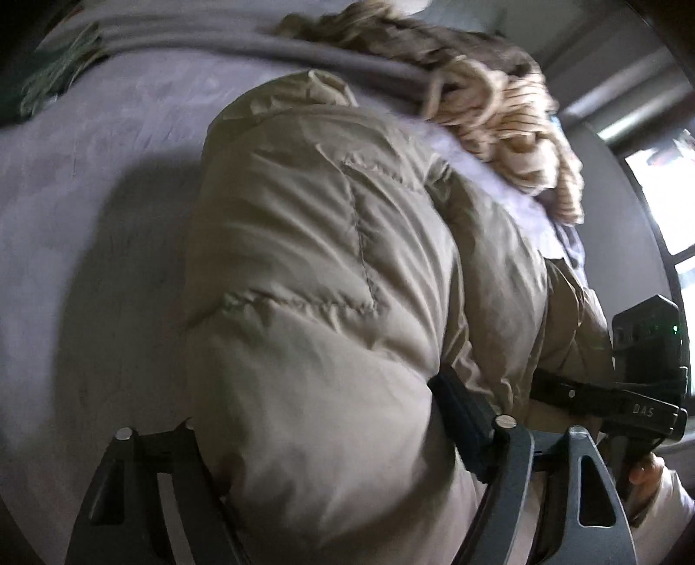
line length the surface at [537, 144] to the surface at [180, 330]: 67 centimetres.
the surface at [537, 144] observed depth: 40 centimetres.
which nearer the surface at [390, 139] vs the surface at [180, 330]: The surface at [390, 139].
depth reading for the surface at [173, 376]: 14 centimetres.
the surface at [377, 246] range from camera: 8 centimetres.
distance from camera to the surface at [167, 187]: 17 centimetres.
